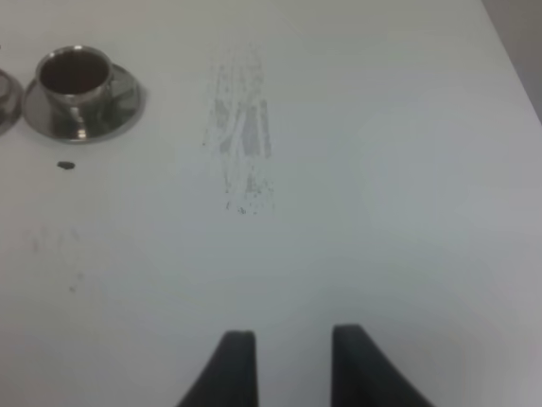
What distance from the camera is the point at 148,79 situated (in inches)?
19.95

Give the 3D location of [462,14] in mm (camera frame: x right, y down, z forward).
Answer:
(196, -193, 596)

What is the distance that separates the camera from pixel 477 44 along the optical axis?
1.861 feet

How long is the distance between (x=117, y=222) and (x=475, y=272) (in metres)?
0.260

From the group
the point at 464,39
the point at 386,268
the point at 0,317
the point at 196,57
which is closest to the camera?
the point at 0,317

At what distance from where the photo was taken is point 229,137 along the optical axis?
473 mm

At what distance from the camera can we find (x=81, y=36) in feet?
1.751

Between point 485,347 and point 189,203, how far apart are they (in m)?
0.229

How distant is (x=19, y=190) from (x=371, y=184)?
10.55 inches

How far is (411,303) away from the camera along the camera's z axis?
39.3 cm

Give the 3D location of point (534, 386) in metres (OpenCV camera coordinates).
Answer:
(0.047, 0.033, 0.102)

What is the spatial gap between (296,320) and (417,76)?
0.909 ft

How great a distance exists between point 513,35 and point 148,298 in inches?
17.11

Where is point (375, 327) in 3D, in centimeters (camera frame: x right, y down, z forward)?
(7.0, 8.2, 38.0)

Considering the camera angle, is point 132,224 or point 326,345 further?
point 132,224

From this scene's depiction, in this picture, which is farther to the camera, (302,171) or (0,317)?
(302,171)

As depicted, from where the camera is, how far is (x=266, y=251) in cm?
40.9

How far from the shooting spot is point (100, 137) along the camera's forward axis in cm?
45.5

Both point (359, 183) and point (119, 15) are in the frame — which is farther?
point (119, 15)

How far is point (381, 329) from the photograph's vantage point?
0.379 m

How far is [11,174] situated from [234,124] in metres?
0.178

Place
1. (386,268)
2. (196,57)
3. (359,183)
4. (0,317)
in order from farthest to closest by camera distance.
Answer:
(196,57), (359,183), (386,268), (0,317)

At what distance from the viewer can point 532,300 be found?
40.1 cm
